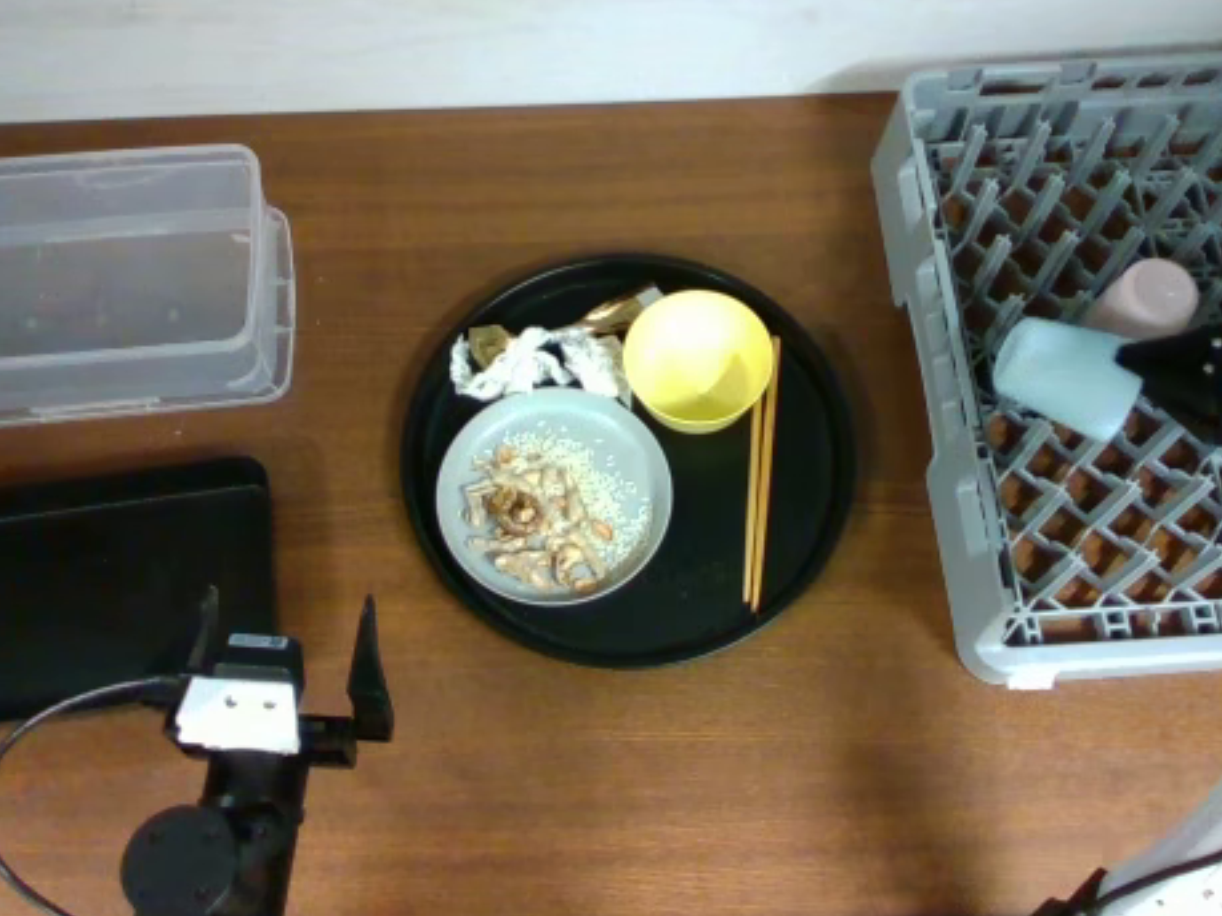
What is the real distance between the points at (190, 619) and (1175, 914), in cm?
58.5
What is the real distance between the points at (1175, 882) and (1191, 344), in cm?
35.9
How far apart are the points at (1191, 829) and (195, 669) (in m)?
0.585
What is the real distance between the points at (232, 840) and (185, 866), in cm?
2.5
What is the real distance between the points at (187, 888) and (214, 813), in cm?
3.7
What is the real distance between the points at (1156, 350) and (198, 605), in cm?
65.1
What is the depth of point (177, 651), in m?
0.724
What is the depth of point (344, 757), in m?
0.732
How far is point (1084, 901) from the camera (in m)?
0.719
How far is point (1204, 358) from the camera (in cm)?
83.3
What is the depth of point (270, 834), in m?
0.680
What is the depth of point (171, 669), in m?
0.713
